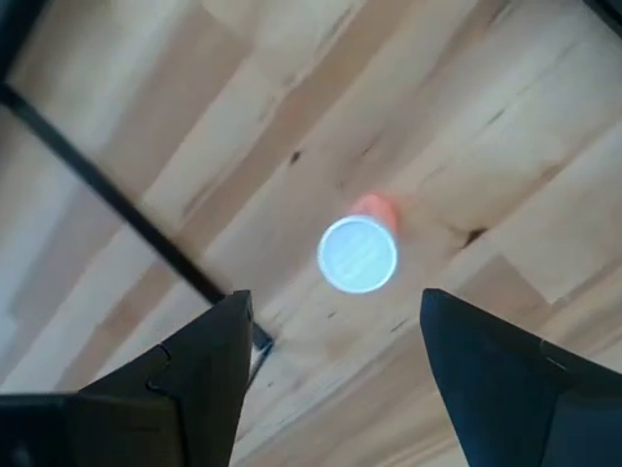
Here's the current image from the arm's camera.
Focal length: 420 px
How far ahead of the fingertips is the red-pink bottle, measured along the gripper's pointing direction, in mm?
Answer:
About 37 mm
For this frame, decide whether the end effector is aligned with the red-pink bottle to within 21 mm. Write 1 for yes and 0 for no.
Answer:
1
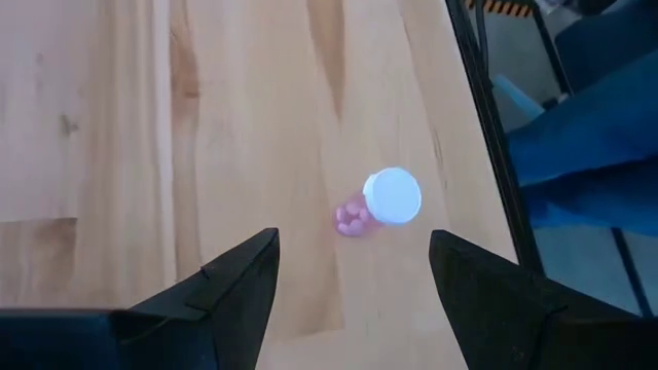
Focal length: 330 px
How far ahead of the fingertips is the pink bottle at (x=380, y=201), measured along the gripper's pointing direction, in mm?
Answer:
About 42 mm
